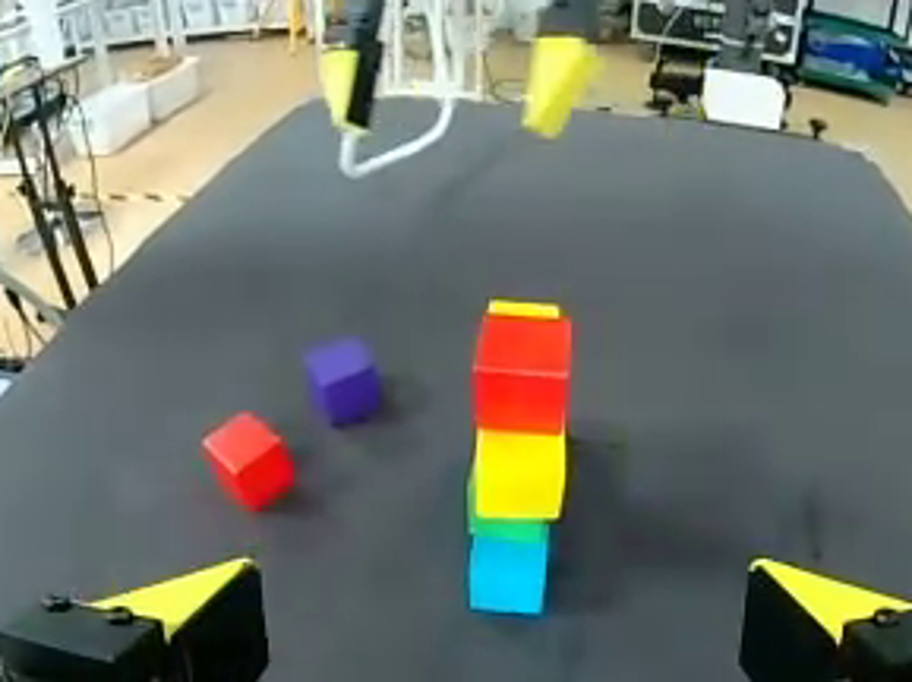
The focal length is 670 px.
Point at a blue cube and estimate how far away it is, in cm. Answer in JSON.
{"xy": [512, 566], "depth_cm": 25.4}
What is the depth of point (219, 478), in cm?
30.7
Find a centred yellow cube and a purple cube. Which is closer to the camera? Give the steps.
Centred yellow cube: pixel (519, 468), depth ~ 22.8 cm
Purple cube: pixel (342, 374), depth ~ 33.5 cm
Depths: 22.8 < 33.5
Closer: centred yellow cube
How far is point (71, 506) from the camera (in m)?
0.285
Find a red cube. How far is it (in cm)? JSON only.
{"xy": [250, 462], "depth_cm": 28.7}
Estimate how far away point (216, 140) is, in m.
2.517
